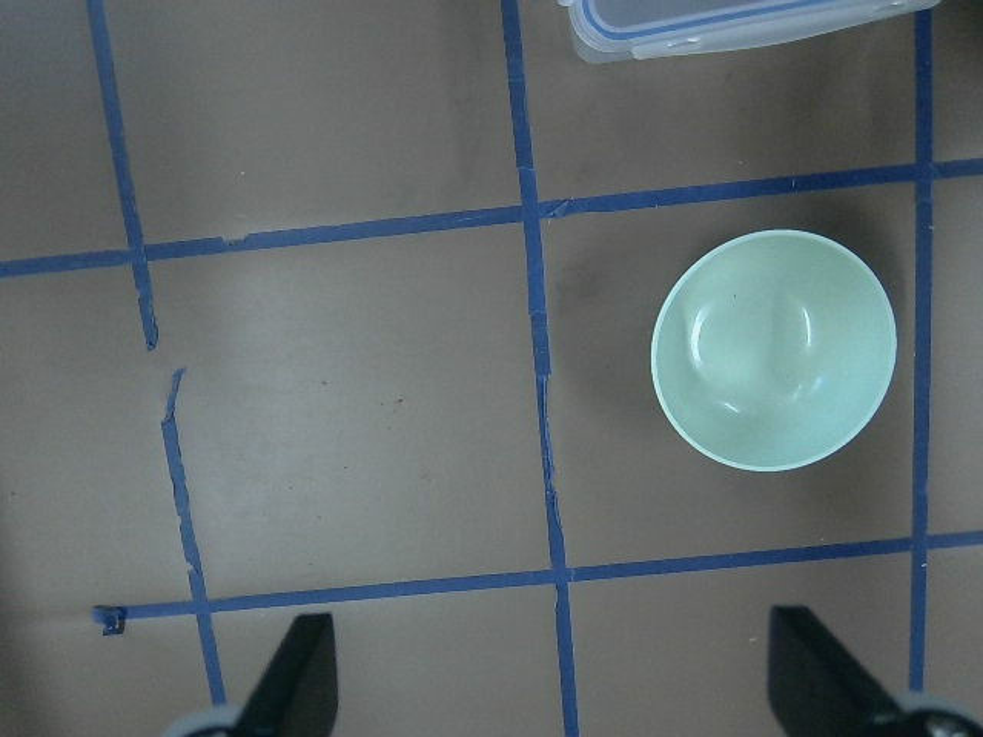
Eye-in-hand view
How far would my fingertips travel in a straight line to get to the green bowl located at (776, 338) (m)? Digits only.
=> 0.333
